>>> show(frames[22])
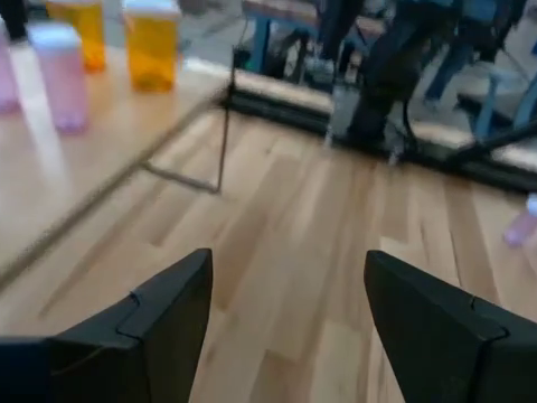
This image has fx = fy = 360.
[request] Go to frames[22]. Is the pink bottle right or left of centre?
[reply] Left
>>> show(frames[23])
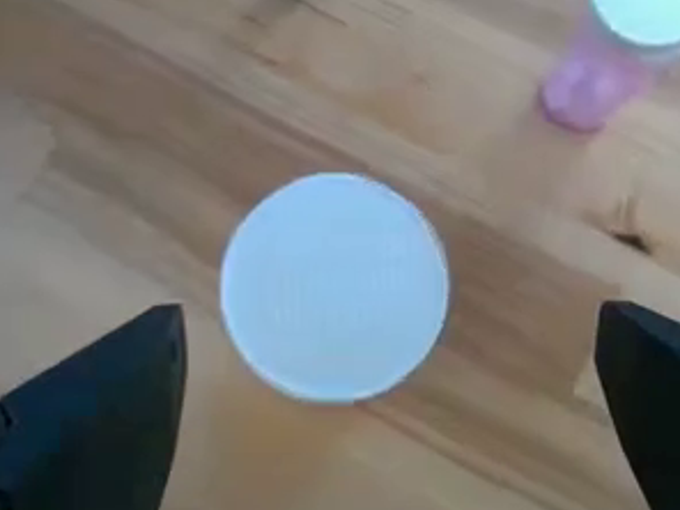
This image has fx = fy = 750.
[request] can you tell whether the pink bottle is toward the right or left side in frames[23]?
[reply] Right
